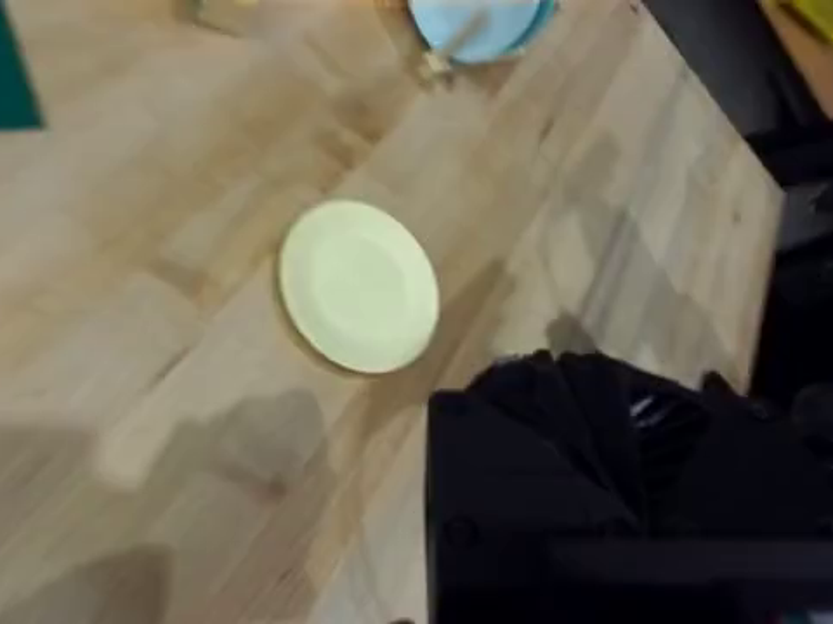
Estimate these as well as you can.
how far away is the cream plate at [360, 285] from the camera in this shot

It's roughly 404mm from the lens.

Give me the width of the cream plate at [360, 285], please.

Close to 116mm.

